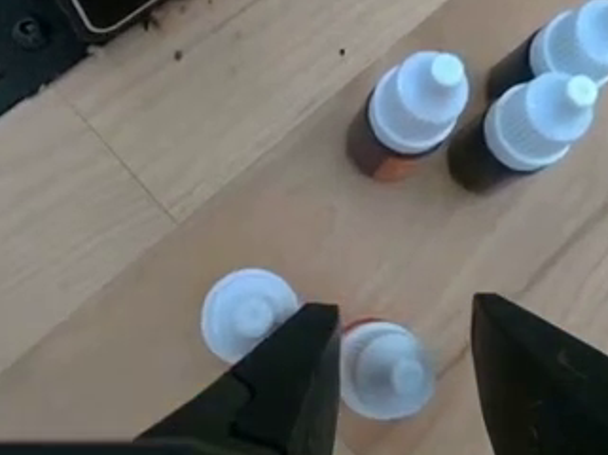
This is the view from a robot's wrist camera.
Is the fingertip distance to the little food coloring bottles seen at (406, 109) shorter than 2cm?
no

